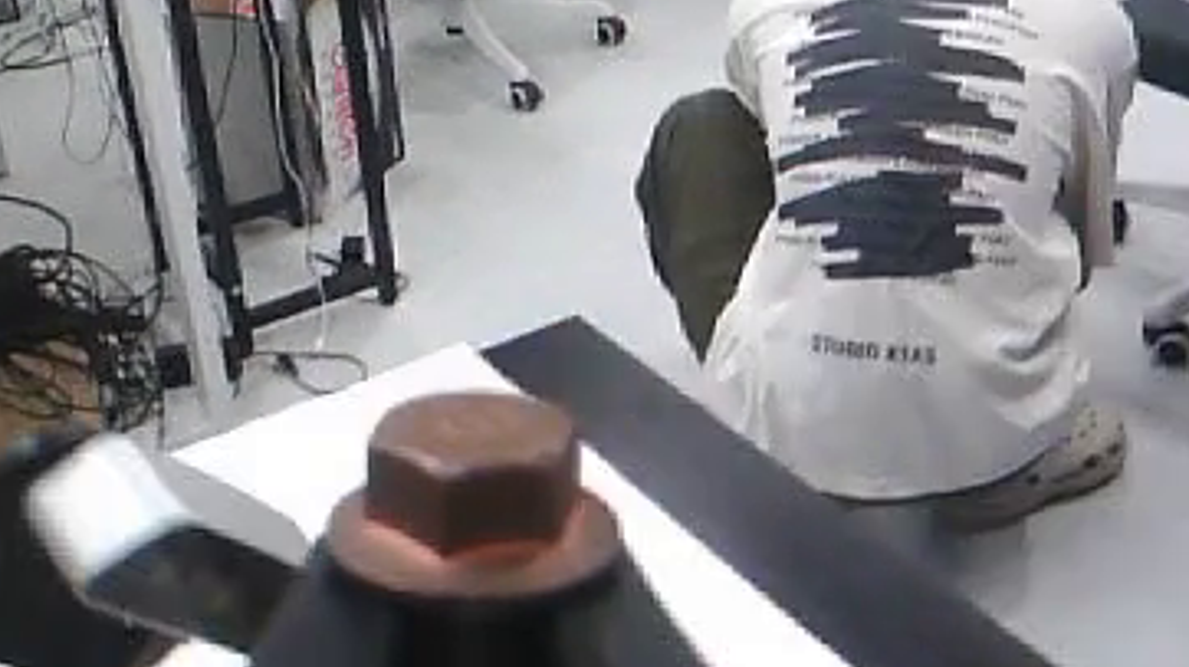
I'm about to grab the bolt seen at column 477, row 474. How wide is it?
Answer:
14 mm
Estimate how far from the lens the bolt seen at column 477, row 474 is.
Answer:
101 mm
